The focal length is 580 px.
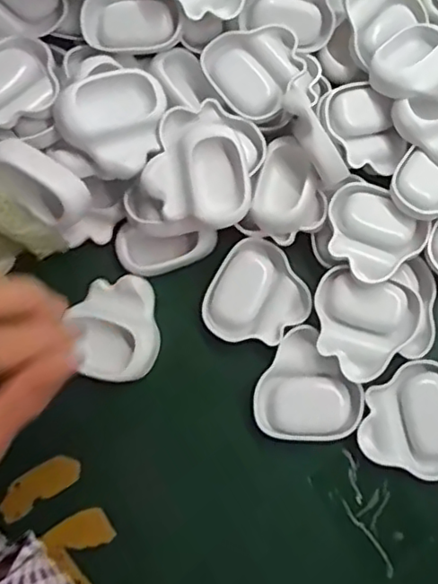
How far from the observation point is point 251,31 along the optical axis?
352 mm

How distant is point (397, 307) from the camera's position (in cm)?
34.9

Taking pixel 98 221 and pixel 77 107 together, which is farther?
pixel 98 221

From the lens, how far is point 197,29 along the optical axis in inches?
14.51

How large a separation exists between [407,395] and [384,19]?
24.6 cm

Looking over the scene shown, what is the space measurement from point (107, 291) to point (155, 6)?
18.3cm

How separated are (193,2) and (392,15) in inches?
5.33

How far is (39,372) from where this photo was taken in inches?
11.35

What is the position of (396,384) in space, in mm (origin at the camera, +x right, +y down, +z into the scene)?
(110, 54, 362)

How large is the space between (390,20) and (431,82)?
66 millimetres

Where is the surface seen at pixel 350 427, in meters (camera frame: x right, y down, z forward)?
(0.080, 0.075, 0.359)

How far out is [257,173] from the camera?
0.36m

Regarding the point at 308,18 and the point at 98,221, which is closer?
the point at 308,18

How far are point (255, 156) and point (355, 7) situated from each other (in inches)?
4.78

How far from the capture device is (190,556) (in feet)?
1.58

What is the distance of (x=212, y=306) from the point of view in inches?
15.01

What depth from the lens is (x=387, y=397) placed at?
0.36 meters

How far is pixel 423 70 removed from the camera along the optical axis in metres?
0.33

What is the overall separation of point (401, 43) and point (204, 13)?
5.24 inches

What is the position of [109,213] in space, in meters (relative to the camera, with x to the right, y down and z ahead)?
(-0.067, -0.055, 0.391)
